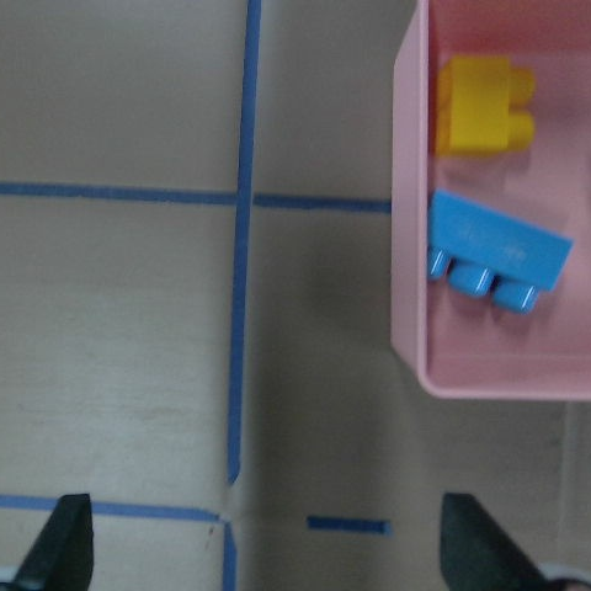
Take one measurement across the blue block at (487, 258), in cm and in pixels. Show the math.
Physical size ≈ 6.1 cm
Opposite edges: (474, 295), (504, 215)
Apparent size = √((504 − 474)² + (295 − 215)²) = 85 px
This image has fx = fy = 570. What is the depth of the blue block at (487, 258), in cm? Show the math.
Distance = focal length × physical size / apparent size = 570 × 6.1 / 85 = 40.9 cm
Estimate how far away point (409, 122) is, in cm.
37.7
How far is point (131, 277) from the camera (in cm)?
46.0
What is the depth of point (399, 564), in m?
0.463
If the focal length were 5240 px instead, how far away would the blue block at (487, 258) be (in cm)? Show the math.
Distance = focal length × physical size / apparent size = 5240 × 6.1 / 85 = 376.0 cm
